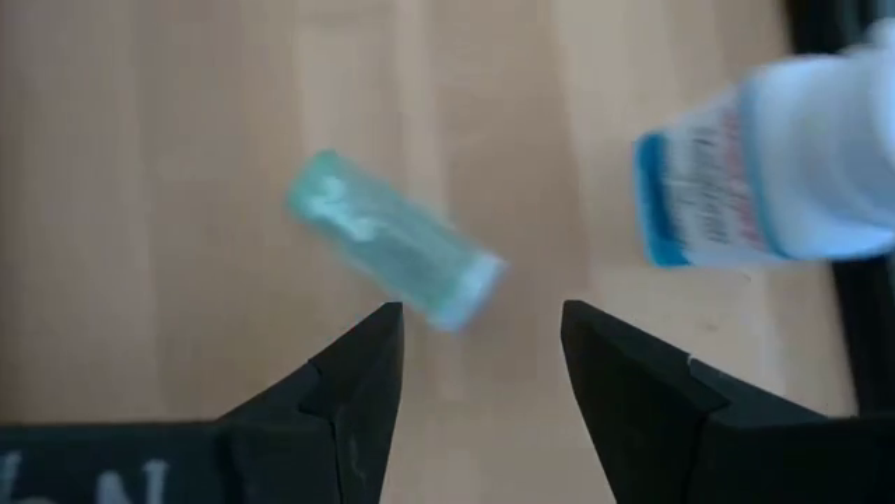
From the image, estimate how long the small teal bottle really is.
A: 16 cm
B: 3 cm
C: 7 cm
C: 7 cm
4.5 cm of clearance, enough for the small teal bottle?
A: No
B: Yes
B: Yes
Guess how far the small teal bottle is from the lens.
A: 14 cm
B: 9 cm
C: 6 cm
D: 4 cm
A: 14 cm
